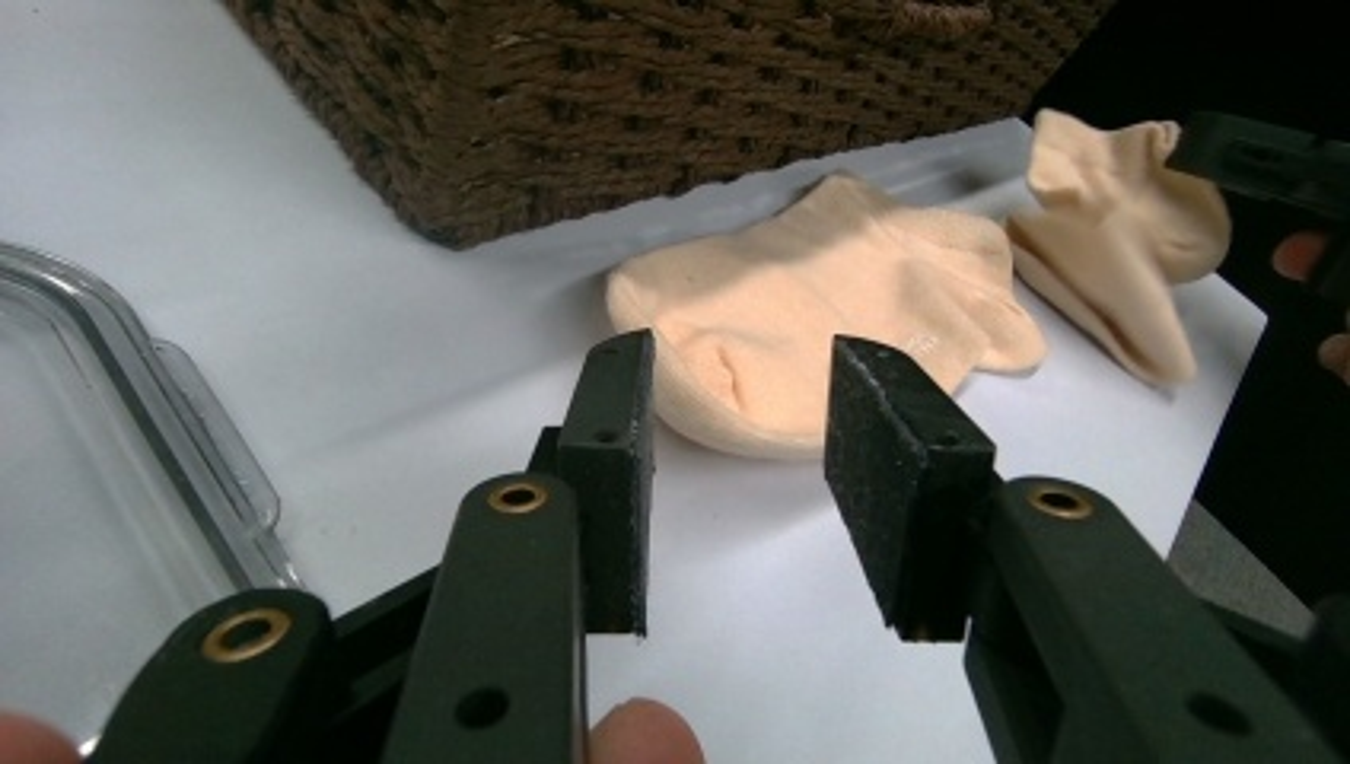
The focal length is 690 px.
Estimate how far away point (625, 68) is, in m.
0.16
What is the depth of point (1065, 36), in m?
0.35
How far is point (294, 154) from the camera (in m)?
0.17
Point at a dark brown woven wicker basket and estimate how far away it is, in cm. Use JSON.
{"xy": [523, 113], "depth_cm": 15.2}
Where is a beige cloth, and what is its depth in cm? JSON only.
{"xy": [1122, 237], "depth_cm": 27.0}
